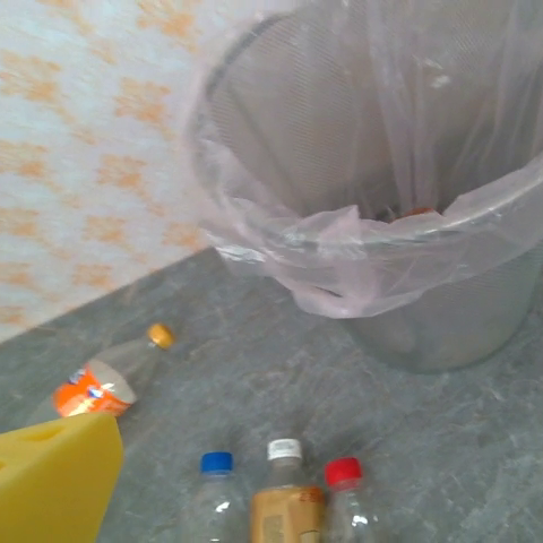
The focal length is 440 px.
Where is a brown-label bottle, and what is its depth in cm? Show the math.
Pixel: (283, 503)
Edges: (251, 514), (324, 514)
Span in pixels = 324 - 251 = 73 px
True span ~ 6.0 cm
Distance from the camera = focal length * true span / span in pixels = 440 * 6.0 / 73 = 36.2 cm
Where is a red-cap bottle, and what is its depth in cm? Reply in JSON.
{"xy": [343, 481], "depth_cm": 37.6}
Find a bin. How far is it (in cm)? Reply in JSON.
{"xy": [447, 328], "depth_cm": 34.6}
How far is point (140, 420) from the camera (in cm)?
51.3
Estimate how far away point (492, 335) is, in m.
0.390
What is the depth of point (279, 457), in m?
0.398
